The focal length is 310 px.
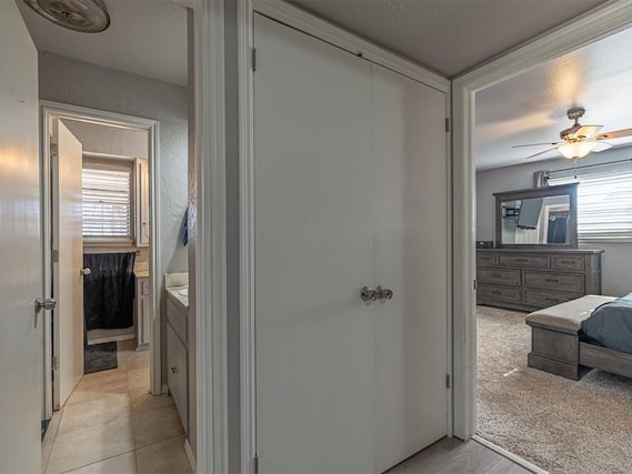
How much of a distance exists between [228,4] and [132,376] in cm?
279

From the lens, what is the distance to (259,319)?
119 centimetres

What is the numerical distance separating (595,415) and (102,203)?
4.85m

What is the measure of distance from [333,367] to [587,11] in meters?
1.88

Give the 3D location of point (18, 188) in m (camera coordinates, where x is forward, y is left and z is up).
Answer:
(1.05, 1.06, 0.17)

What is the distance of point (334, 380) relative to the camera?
1.39 meters

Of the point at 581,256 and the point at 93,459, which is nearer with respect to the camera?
the point at 93,459

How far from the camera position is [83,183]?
3397 mm

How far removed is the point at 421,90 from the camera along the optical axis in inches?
69.0

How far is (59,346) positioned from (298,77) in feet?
7.62

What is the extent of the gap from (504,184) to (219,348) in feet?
19.5

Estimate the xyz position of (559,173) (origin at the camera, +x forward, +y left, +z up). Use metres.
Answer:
(4.95, -3.75, 0.98)

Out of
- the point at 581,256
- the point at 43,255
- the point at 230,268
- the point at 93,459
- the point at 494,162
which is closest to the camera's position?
the point at 230,268

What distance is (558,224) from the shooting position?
481 centimetres

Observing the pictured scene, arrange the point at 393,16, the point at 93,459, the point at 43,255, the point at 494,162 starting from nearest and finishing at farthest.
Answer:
1. the point at 393,16
2. the point at 93,459
3. the point at 43,255
4. the point at 494,162

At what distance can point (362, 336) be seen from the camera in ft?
4.89

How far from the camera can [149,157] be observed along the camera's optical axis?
2308 mm

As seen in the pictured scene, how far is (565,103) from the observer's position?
2865mm

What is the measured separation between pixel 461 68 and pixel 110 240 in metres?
3.80

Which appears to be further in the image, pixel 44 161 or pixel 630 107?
pixel 630 107

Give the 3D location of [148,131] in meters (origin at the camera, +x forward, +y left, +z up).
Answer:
(2.28, 1.27, 0.80)

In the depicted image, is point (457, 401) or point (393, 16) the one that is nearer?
point (393, 16)

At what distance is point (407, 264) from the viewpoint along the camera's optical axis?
5.55 feet
